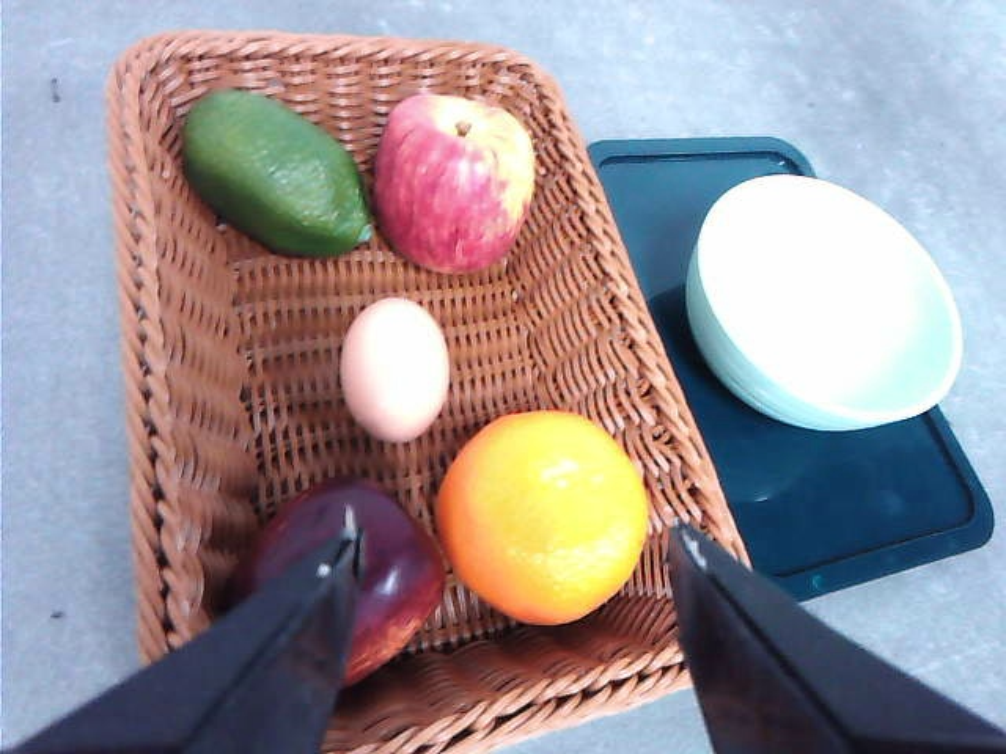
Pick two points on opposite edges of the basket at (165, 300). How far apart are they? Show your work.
True size ~ 19.7 cm
Edges: (126, 404), (671, 371)
Size in the image = sqrt((671 - 126)**2 + (404 - 371)**2) = 546 px
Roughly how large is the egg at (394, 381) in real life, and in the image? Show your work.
True size ~ 5.9 cm
Edges: (394, 297), (394, 442)
Size in the image = 442 - 297 = 145 px
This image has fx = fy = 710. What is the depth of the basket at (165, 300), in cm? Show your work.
Depth = focal length * true size / size in the image = 710 * 19.7 / 546 = 25.6 cm
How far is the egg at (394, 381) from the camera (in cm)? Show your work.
Depth = focal length * true size / size in the image = 710 * 5.9 / 145 = 28.9 cm
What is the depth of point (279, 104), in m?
0.30
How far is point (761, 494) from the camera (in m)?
0.35
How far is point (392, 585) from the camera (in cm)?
22.0
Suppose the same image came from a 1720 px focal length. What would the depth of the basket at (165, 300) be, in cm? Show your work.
Depth = focal length * true size / size in the image = 1720 * 19.7 / 546 = 62.1 cm
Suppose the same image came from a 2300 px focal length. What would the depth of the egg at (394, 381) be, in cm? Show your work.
Depth = focal length * true size / size in the image = 2300 * 5.9 / 145 = 93.6 cm
